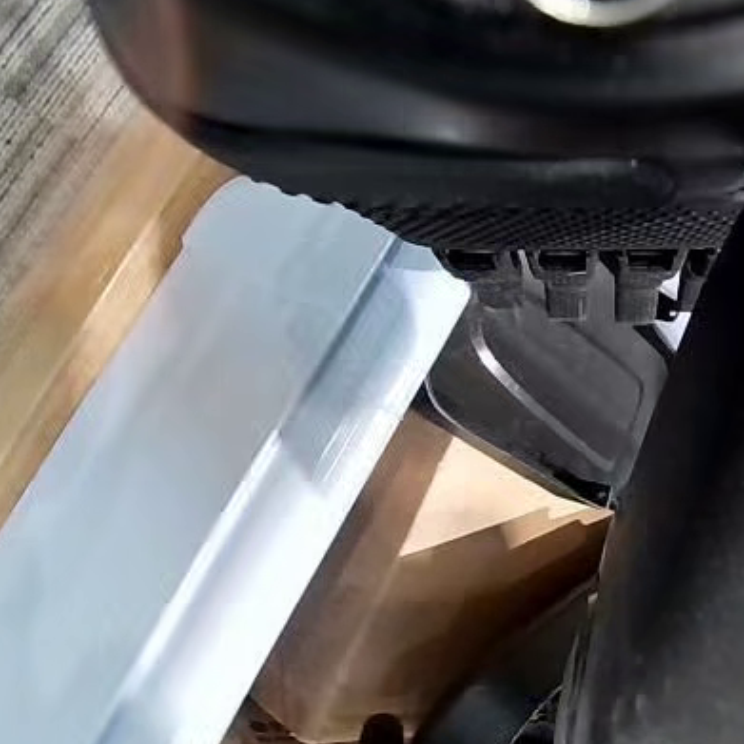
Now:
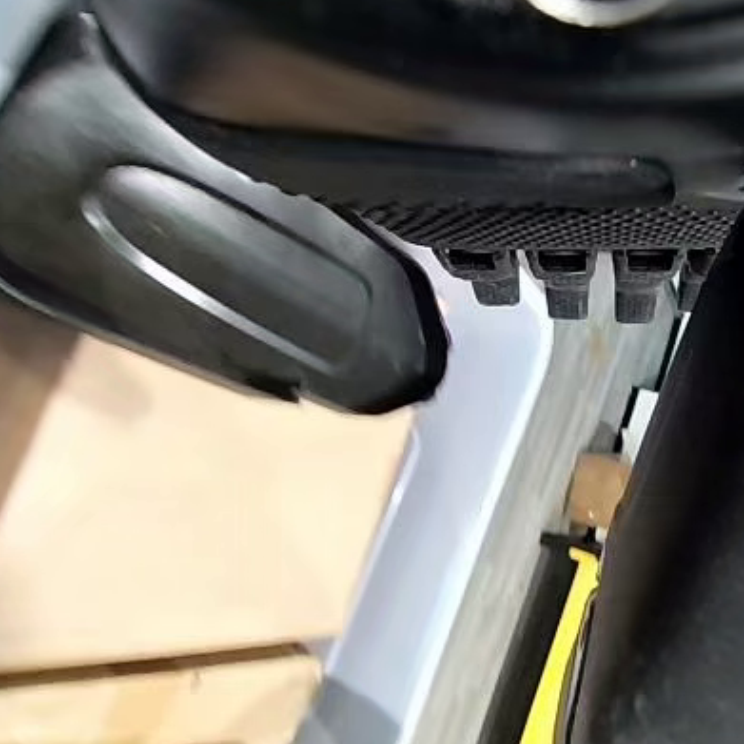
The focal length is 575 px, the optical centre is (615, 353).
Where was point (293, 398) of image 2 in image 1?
[574, 494]
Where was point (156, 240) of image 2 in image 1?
[507, 352]
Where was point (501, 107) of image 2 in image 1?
on the gripper
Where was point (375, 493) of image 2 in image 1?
hidden
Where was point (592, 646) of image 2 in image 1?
on the gripper
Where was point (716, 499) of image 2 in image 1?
on the gripper
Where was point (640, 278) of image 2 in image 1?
on the gripper
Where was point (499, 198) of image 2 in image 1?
on the gripper
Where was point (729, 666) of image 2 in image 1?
on the gripper
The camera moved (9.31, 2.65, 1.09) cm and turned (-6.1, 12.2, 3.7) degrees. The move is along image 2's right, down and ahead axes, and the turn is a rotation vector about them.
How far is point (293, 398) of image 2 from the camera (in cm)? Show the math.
In image 1: (574, 494)
Lens distortion: small
Without the rotation = (574, 494) rotated by (6.1, -12.2, -3.7) degrees = (457, 441)
Parallax in x = 457 - 293 = 164 px
Pixels from centre = 457 - 615 = -158 px
Depth = (focal length * move right - pixels from centre * move ahead) / parallax = (575 * 9.31 - (-158) * 1.09) / 164 = (5353.25 - (-172.22)) / 164 = 5525.47 / 164 = 33.7 cm
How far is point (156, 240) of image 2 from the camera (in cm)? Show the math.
In image 1: (507, 352)
Lens distortion: small
Without the rotation = (507, 352) rotated by (6.1, -12.2, -3.7) degrees = (370, 300)
Parallax in x = 370 - 156 = 214 px
Pixels from centre = 370 - 615 = -245 px
Depth = (focal length * move right - pixels from centre * move ahead) / parallax = (575 * 9.31 - (-245) * 1.09) / 214 = (5353.25 - (-267.05)) / 214 = 5620.3 / 214 = 26.3 cm
